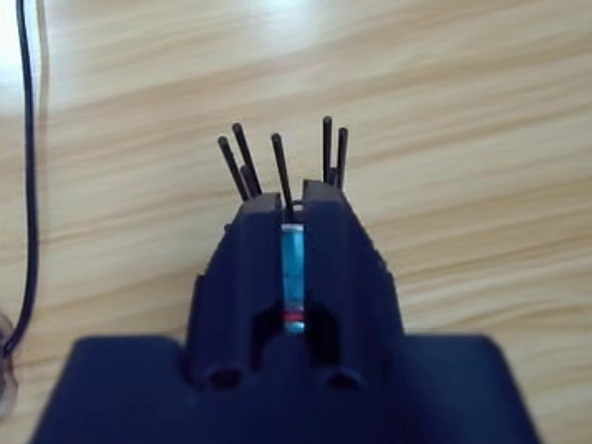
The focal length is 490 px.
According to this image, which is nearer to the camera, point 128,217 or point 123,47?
point 128,217

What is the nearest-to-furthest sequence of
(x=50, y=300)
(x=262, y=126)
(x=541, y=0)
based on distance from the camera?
(x=50, y=300) < (x=262, y=126) < (x=541, y=0)

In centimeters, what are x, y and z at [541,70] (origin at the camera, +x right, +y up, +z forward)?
(20.5, 12.7, 41.7)

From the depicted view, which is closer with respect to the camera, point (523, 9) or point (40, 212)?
point (40, 212)

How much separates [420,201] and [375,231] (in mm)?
43

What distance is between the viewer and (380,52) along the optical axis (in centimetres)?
42.8

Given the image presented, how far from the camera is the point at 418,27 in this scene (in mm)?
435

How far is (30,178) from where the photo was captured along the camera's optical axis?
1.286 ft

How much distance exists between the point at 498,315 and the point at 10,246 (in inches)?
14.63

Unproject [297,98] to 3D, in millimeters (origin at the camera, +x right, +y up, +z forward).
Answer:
(1, 105, 416)

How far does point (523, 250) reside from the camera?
1.207ft

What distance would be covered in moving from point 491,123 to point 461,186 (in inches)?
2.46

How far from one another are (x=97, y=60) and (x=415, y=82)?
0.917 feet

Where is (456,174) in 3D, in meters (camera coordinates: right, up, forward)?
(0.126, 0.037, 0.389)

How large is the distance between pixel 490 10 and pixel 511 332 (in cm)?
28.0

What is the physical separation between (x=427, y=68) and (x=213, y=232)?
22.8cm

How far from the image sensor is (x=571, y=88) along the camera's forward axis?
0.410 meters

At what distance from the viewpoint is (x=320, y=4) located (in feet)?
1.465

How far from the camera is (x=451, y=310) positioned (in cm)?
35.6

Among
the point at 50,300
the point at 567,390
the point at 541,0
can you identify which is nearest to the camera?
the point at 567,390

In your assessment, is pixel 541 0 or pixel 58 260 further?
pixel 541 0

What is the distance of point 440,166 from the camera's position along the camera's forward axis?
39.2 cm

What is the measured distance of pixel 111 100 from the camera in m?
0.421
